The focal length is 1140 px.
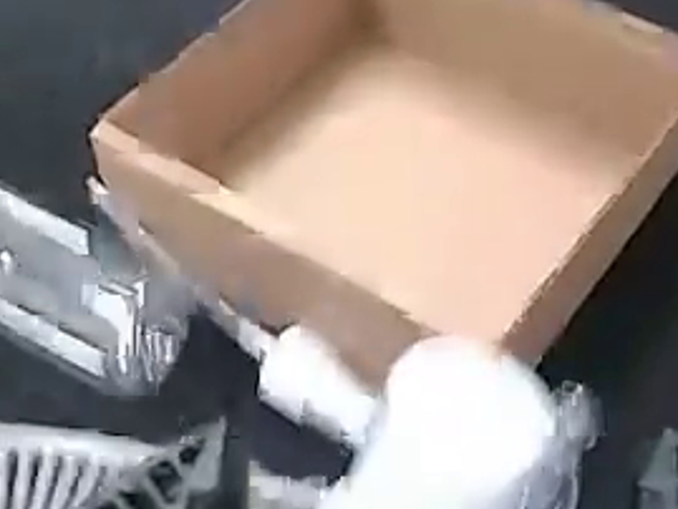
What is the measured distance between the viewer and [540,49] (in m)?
0.393

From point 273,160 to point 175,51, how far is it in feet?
0.249

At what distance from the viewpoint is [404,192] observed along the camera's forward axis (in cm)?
38.5

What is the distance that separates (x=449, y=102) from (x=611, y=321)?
103 mm

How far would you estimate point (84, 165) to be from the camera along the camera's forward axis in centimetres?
40.7

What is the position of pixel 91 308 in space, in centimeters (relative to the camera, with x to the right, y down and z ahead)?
(-7.4, 1.6, 34.2)

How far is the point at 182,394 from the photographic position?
34.6cm

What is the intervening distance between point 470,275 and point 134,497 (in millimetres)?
256

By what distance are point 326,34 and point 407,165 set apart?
68 millimetres

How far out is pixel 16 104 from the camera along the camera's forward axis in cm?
42.7

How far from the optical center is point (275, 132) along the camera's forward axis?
0.405m

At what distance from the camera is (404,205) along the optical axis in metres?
0.382

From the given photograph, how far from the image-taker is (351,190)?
0.387 meters

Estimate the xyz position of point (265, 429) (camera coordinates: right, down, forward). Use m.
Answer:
(-0.022, 0.052, 0.337)

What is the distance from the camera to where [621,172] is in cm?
38.7

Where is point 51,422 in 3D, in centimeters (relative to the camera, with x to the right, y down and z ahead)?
(-8.6, 5.0, 34.2)

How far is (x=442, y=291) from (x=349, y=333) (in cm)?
4.0

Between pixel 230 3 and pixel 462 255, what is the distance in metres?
0.158
